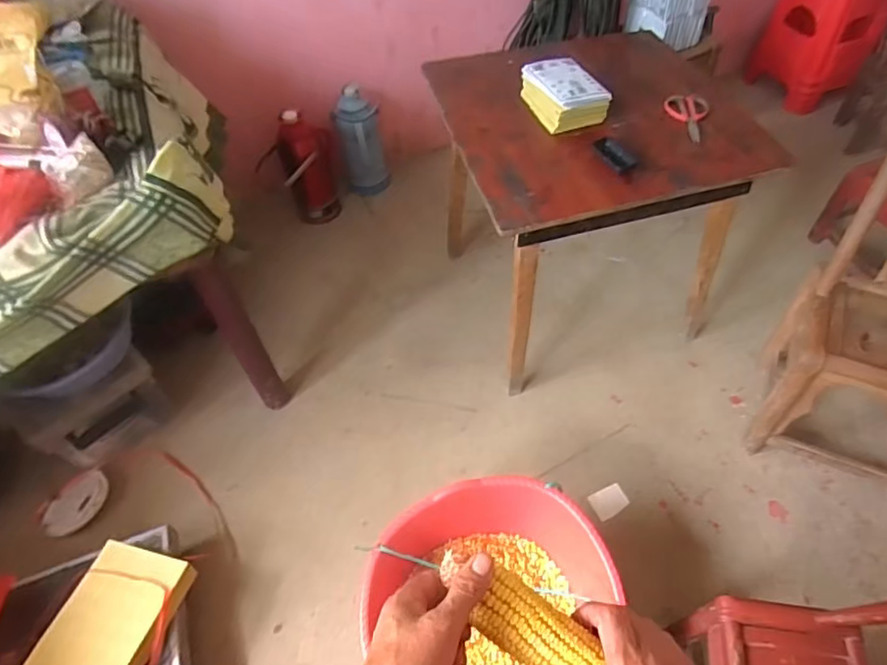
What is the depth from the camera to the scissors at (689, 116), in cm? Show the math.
Opposite edges: (694, 94), (694, 143)
Real size across the view ≈ 11.3 cm
Apparent size = 143 − 94 = 49 px
Focal length ≈ 570 px
Depth = focal length × real size ÷ apparent size = 570 × 11.3 ÷ 49 = 131.4 cm
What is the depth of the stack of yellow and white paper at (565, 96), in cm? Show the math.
Opposite edges: (520, 95), (612, 95)
Real size across the view ≈ 21.4 cm
Apparent size = 612 − 520 = 92 px
Depth = focal length × real size ÷ apparent size = 570 × 21.4 ÷ 92 = 132.6 cm
